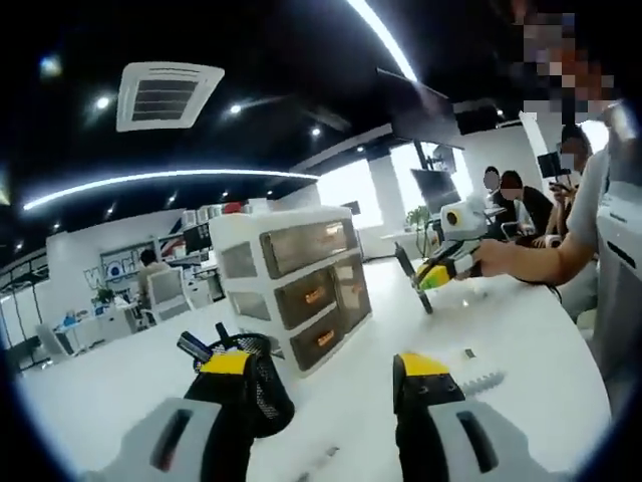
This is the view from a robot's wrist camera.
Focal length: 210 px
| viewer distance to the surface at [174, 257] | 4.08 m. |
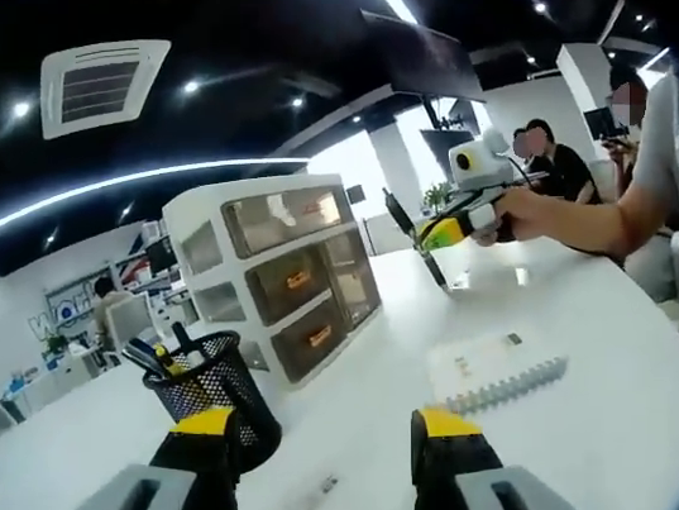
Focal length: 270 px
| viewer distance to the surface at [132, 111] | 1.57 m. |
